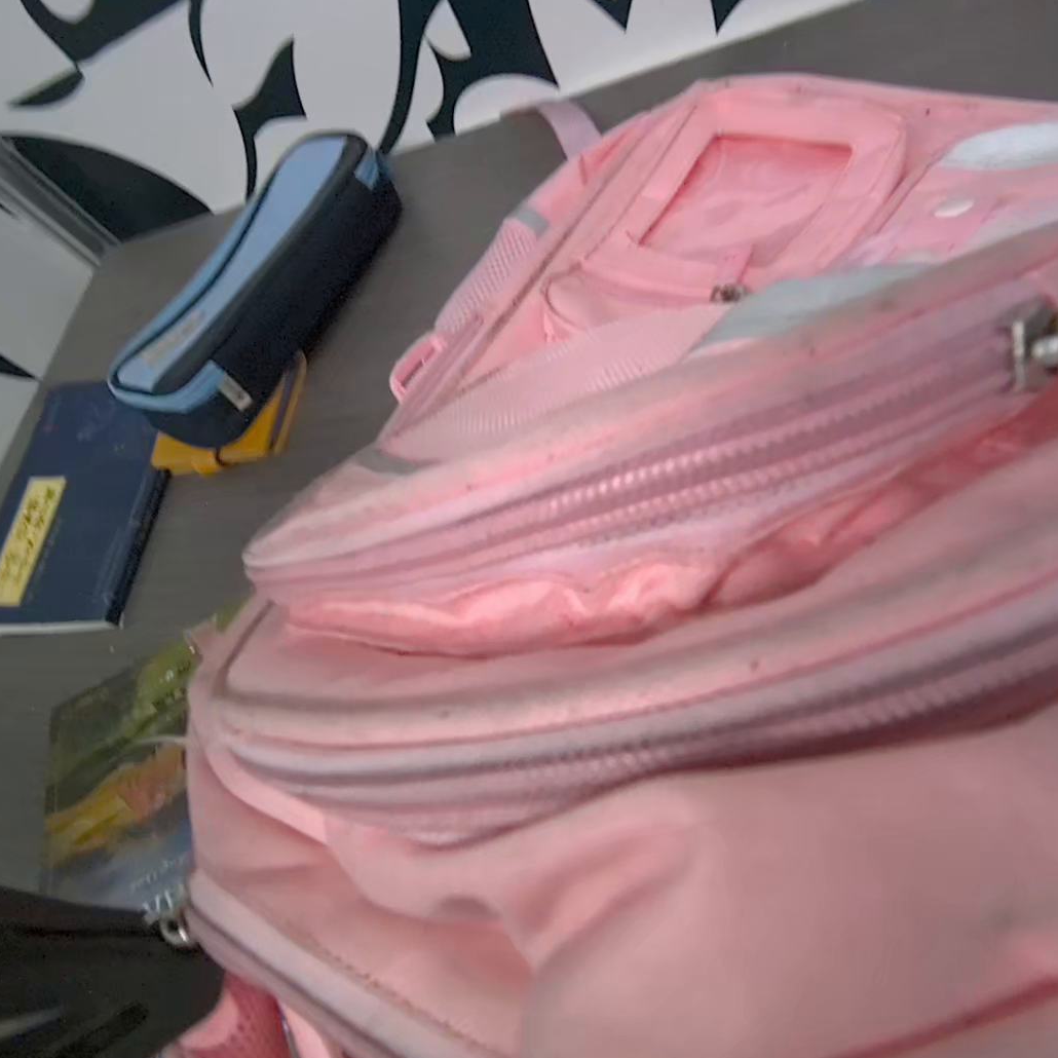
Length of the bag at x=202, y=365? Use a full sentence. The true length of the bag at x=202, y=365, not its pixel size, is 9.0 inches.
For my lab report, what is the width of the bag at x=202, y=365? Use a full sentence. Side to side, the width of the bag at x=202, y=365 is about 3.4 inches.
please estimate depth for the bag at x=202, y=365
Use a full sentence. The distance from the camera to the bag at x=202, y=365 comes out to 16.2 inches.
